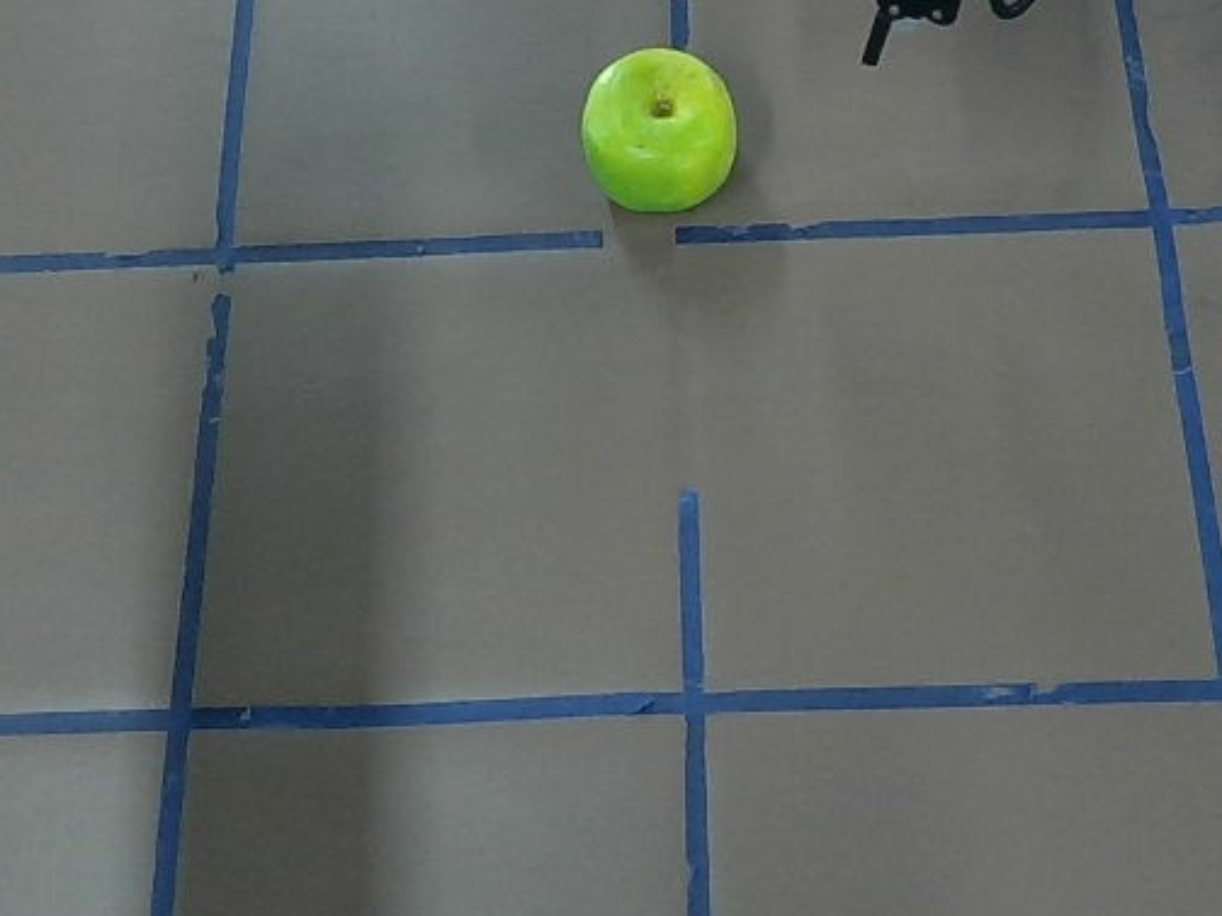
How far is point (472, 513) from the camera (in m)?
0.829
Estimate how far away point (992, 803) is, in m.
0.762
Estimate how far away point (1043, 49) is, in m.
0.917
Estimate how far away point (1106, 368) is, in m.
0.841
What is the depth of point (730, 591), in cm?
80.3
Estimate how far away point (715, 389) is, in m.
0.850
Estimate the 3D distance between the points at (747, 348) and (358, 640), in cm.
23.7
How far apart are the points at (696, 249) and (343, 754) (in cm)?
30.2
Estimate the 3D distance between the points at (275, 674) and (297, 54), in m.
0.343
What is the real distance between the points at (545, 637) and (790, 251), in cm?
23.2
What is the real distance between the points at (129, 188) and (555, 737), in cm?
37.3
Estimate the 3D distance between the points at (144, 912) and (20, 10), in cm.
49.8
